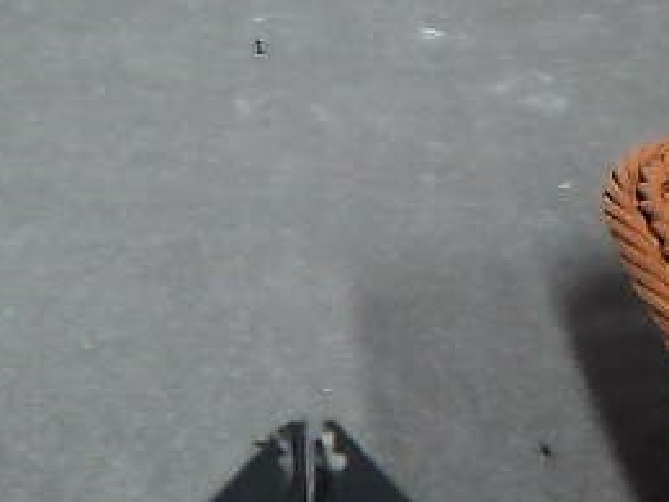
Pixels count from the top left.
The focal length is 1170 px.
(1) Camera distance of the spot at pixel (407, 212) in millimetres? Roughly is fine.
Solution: 396 millimeters.
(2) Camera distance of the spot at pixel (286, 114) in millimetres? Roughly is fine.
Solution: 454 millimeters.
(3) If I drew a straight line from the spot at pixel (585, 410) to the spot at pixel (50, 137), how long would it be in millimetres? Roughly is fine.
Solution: 228 millimeters.
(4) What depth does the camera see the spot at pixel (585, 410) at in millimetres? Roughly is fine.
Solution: 315 millimeters.
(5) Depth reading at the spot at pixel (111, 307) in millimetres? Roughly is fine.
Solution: 349 millimeters.
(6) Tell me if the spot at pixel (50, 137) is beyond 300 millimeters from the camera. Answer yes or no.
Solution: Yes.
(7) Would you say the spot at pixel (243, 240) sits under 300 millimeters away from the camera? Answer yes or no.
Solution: No.
